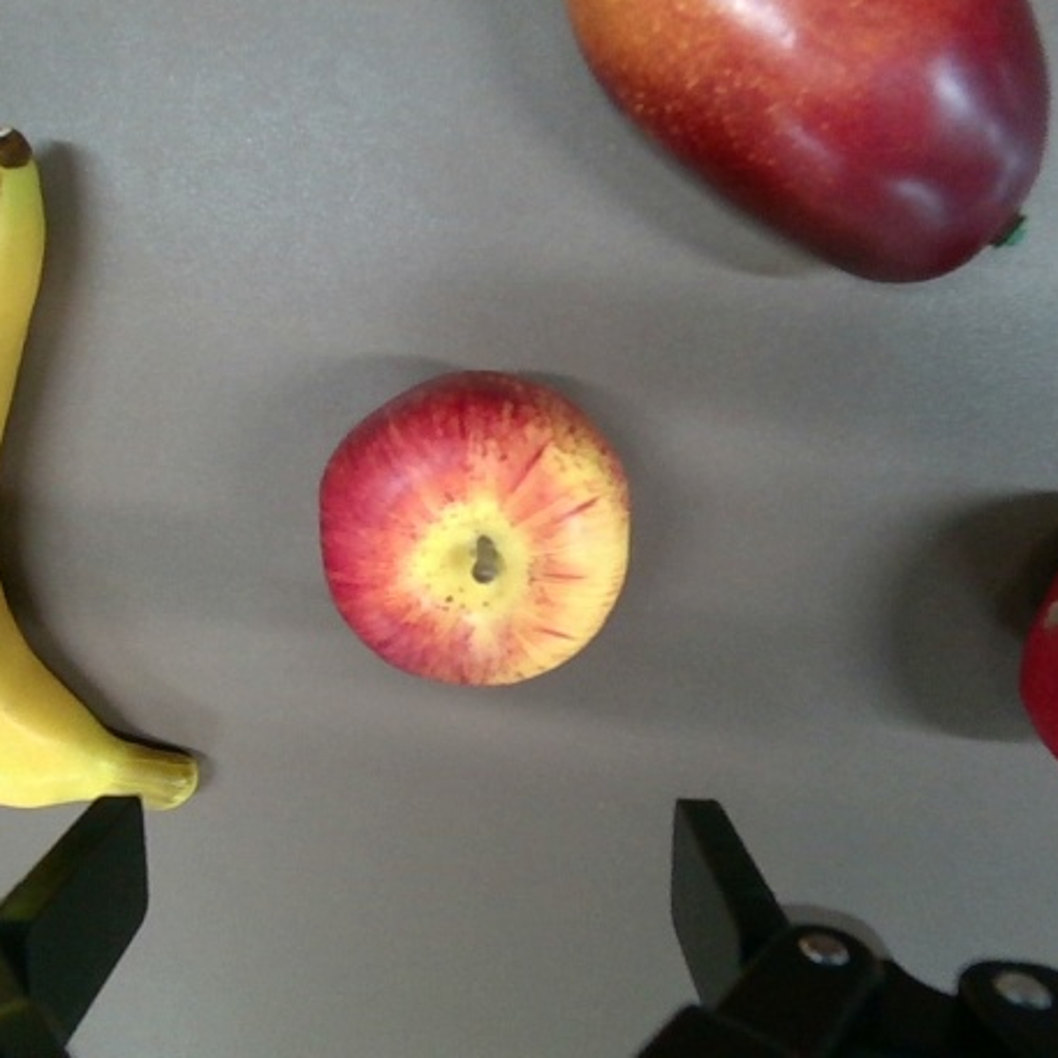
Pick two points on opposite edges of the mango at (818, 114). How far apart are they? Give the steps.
Actual size: about 8.3 cm
Opposite edges: (626, 114), (1047, 114)
Size in the image = 1047 - 626 = 421 px
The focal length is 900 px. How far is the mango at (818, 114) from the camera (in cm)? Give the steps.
Distance from the camera = focal length * actual size / size in the image = 900 * 8.3 / 421 = 17.7 cm
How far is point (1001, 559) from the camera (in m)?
0.248
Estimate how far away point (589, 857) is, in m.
0.283
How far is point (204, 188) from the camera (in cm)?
23.4
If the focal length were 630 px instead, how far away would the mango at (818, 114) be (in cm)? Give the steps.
Distance from the camera = focal length * actual size / size in the image = 630 * 8.3 / 421 = 12.4 cm
